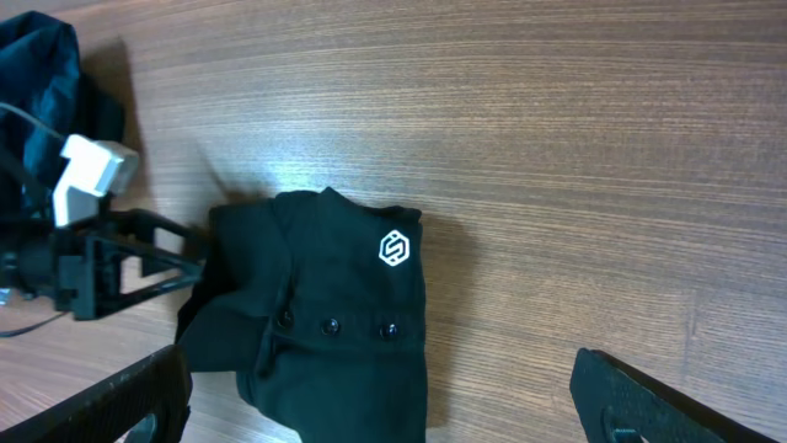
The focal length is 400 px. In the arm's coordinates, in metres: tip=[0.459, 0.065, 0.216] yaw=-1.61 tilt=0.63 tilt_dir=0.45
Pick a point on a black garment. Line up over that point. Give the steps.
Black garment: pixel (301, 314)
Going straight down, the gripper lands at: (485, 299)
Gap right in the image ~ -0.131 m
Gap up in the image ~ -0.012 m
Image right, in the arm's axes = (cos(yaw), sin(yaw)) = (cos(-1.61), sin(-1.61)) = (-0.039, -0.999)
Image up, in the arm's axes = (-sin(yaw), cos(yaw)) = (0.999, -0.039)
Move = gap right * image right + gap up * image up = -0.131 * (-0.039, -0.999) + (-0.012) * (0.999, -0.039) = (-0.007, 0.131) m
Goal = tip + move = (0.459, 0.065) + (-0.007, 0.131) = (0.452, 0.196) m
Distance to move = sqrt((-0.007)**2 + 0.131**2) = 0.131 m
Already lined up (within 0.02 m)? 0.131 >= 0.02, so no
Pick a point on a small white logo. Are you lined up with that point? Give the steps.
Small white logo: pixel (395, 244)
Going straight down, the gripper lands at: (485, 299)
Gap right in the image ~ -0.057 m
Gap up in the image ~ 0.040 m
Image right, in the arm's axes = (cos(yaw), sin(yaw)) = (cos(-1.61), sin(-1.61)) = (-0.039, -0.999)
Image up, in the arm's axes = (-sin(yaw), cos(yaw)) = (0.999, -0.039)
Move = gap right * image right + gap up * image up = -0.057 * (-0.039, -0.999) + 0.040 * (0.999, -0.039) = (0.042, 0.055) m
Goal = tip + move = (0.459, 0.065) + (0.042, 0.055) = (0.501, 0.120) m
Distance to move = sqrt(0.042**2 + 0.055**2) = 0.069 m
Lined up (within 0.02 m)? 0.069 >= 0.02, so no
